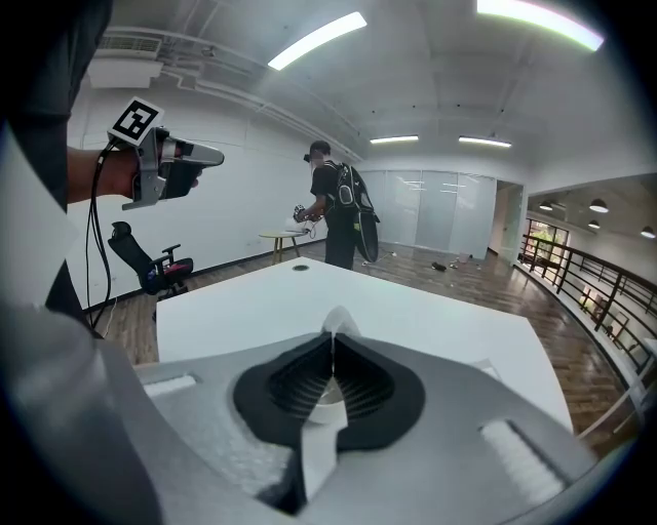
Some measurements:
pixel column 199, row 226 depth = 6.0ft
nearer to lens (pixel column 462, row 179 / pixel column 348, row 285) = pixel column 348, row 285
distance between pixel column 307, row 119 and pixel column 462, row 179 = 13.2ft
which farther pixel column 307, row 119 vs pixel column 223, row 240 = pixel column 307, row 119
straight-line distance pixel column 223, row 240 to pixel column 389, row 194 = 14.1ft
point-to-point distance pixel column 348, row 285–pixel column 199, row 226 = 8.2ft
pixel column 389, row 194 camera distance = 13.9ft
